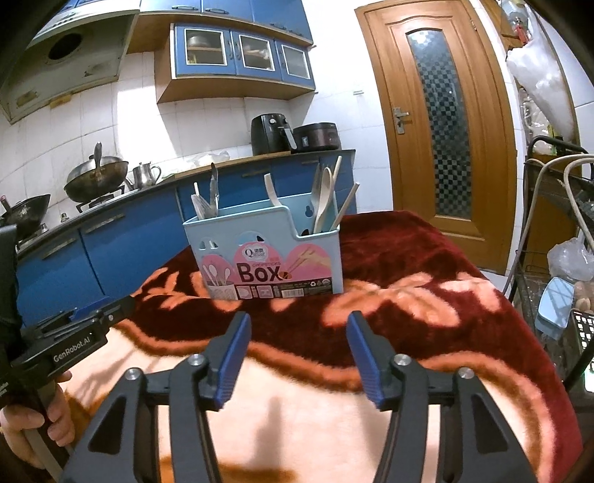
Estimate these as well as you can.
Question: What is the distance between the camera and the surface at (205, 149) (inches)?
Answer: It's about 49.7 in away.

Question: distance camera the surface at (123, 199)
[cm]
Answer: Roughly 56.4 cm from the viewpoint.

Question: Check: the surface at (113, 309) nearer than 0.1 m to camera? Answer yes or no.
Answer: No.

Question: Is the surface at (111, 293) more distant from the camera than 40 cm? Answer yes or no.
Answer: Yes.

